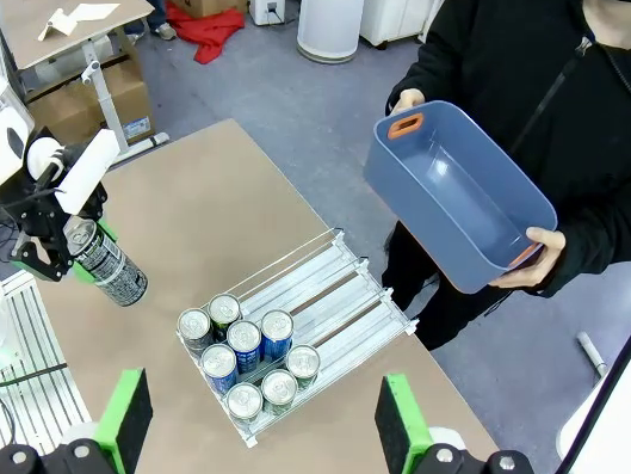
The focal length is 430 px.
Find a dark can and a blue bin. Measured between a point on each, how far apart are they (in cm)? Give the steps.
Dark can: at (118, 276), depth ≈ 47.6 cm
Blue bin: at (461, 195), depth ≈ 64.5 cm
Difference across the image ≈ 51.1 cm
Depth difference = 64.5 - 47.6 = 16.9 cm
Distance = sqrt(difference across the image^2 + depth difference^2) = sqrt(51.1^2 + 16.9^2) = 53.8 cm
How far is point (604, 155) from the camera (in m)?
0.478
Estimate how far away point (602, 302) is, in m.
1.762
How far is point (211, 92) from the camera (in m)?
2.375
